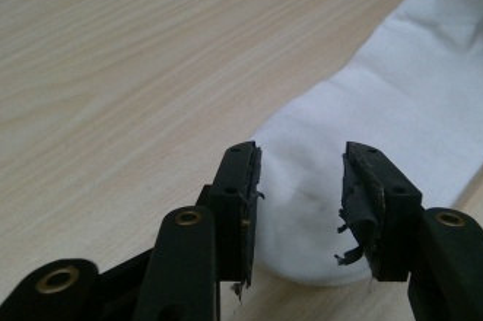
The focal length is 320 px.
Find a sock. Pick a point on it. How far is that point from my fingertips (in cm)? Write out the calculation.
Where the fingertips would meet: pixel (301, 174), depth ≈ 11.4 cm
Sock: pixel (448, 76), depth ≈ 16.5 cm
Forward = object depth - fingertip depth = 16.5 - 11.4 = 5.1 cm
Right of the fingertips ≈ 8.1 cm
Down from the fingertips ≈ -4.8 cm
Total distance = sqrt(forward^2 + right^2 + down^2) = sqrt(5.1^2 + 8.1^2 + (-4.8)^2) = 10.7 cm
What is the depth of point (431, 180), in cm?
13.5
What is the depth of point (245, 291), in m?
0.118
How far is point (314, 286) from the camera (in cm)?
11.8
